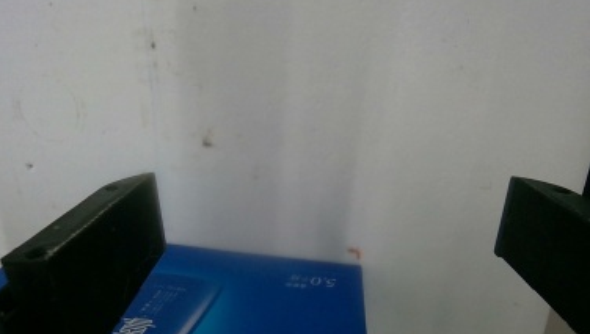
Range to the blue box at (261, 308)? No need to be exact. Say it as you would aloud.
two hundred two millimetres

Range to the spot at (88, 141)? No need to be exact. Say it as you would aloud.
two hundred sixty-one millimetres

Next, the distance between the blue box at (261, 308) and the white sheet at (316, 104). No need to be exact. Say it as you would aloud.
one hundred thirty-five millimetres

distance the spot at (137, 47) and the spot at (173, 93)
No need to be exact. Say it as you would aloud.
thirty-nine millimetres

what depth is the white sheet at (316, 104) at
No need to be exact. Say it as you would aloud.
two hundred thirty-one millimetres

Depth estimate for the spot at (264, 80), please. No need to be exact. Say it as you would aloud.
two hundred thirty-one millimetres

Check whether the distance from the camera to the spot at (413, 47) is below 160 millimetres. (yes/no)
no

